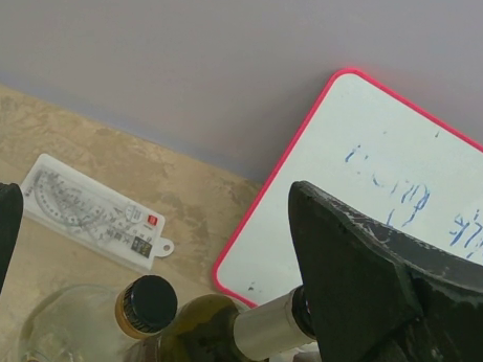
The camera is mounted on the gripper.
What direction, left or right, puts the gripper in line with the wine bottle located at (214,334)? right
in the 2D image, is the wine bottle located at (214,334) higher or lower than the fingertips lower
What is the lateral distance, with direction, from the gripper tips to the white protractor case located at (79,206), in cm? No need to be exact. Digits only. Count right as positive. -11
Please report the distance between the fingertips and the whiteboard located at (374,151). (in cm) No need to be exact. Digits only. 43
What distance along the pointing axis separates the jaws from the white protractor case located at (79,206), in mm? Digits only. 196
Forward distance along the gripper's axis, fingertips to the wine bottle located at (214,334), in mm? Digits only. 10
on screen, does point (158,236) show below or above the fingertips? below
